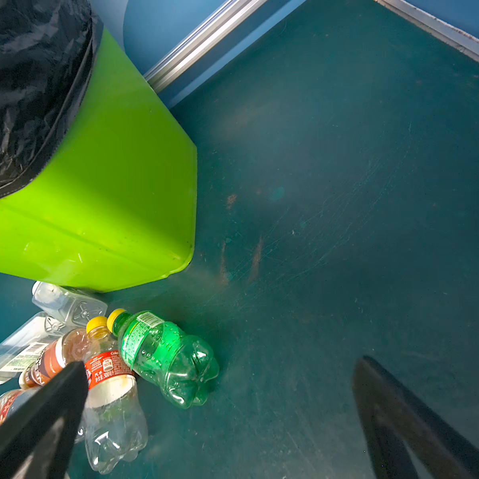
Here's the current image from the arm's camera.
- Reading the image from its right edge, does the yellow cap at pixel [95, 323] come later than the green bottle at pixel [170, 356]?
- Yes.
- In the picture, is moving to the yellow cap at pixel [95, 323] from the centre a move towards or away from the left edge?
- Towards.
